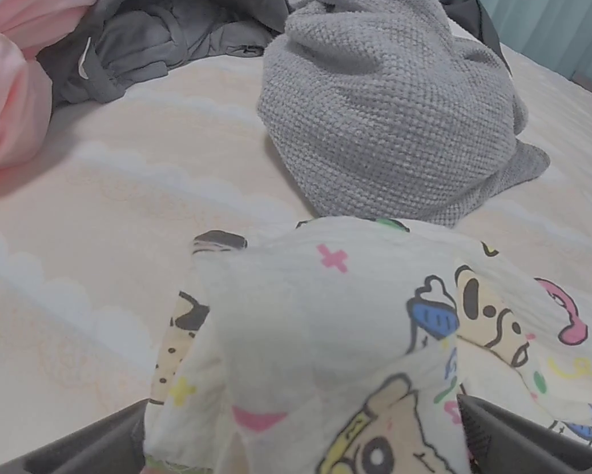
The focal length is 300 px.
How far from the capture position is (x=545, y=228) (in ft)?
0.537

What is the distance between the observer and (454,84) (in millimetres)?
107

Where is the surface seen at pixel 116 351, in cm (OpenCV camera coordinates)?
(-6.3, 3.9, 8.9)

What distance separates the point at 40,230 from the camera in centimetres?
11.5

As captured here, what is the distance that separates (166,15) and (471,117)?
269 mm

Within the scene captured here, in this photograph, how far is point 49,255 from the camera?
10.8 cm

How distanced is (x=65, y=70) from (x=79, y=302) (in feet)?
0.570

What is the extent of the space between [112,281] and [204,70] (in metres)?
0.214

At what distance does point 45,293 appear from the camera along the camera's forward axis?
97 millimetres

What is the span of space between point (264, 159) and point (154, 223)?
0.070 meters

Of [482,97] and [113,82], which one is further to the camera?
[113,82]

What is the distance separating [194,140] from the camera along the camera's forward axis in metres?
0.170

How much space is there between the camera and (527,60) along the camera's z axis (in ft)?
2.379

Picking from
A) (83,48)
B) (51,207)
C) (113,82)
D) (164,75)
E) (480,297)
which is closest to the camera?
(480,297)

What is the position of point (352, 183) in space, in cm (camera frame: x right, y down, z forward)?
(2.3, -2.3, 12.1)

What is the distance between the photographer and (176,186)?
143 millimetres

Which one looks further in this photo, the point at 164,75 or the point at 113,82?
the point at 164,75

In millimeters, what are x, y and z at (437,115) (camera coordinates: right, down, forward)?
(52, -46, 101)

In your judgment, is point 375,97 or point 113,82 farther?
point 113,82

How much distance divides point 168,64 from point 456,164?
0.253m

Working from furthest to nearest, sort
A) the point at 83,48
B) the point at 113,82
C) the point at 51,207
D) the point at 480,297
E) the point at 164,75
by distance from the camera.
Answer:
the point at 164,75, the point at 113,82, the point at 83,48, the point at 51,207, the point at 480,297

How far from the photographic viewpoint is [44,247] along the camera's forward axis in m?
0.110

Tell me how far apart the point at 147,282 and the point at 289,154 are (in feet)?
0.269
